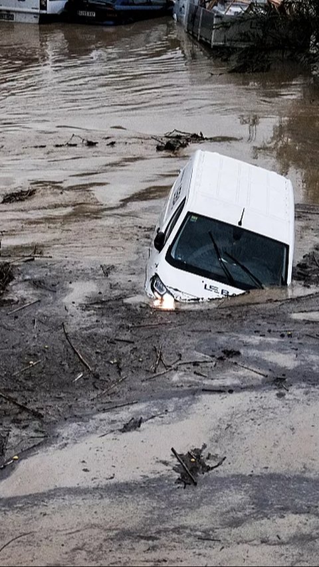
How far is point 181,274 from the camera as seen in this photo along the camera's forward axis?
330 inches

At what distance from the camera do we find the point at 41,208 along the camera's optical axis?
12.4 m

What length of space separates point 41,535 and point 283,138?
1397 cm

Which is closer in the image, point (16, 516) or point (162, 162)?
point (16, 516)

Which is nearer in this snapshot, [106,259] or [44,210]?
[106,259]

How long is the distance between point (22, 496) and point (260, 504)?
4.87ft

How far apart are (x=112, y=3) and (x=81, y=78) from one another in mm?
10310

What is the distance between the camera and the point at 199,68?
25797 mm

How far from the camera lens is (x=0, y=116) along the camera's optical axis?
18.4 meters

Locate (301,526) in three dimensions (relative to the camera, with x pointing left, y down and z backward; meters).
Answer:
(-0.85, 1.47, -5.05)

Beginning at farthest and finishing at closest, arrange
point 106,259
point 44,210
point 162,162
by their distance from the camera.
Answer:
point 162,162
point 44,210
point 106,259

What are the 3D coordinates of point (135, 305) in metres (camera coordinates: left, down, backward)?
(0.23, 0.21, -8.26)

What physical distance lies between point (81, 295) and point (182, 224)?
4.15ft

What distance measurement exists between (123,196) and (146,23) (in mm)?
23095

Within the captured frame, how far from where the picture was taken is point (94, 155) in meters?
15.5

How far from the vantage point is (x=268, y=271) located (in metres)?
8.56

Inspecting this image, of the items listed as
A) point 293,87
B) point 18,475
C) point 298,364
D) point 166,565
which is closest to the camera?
point 166,565

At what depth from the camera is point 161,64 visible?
1029 inches

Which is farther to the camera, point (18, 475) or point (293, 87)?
point (293, 87)

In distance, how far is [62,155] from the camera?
50.5ft

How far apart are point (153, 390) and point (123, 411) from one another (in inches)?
16.3

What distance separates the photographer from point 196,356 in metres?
7.14

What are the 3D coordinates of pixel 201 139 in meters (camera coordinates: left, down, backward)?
(-0.86, -2.93, -17.05)
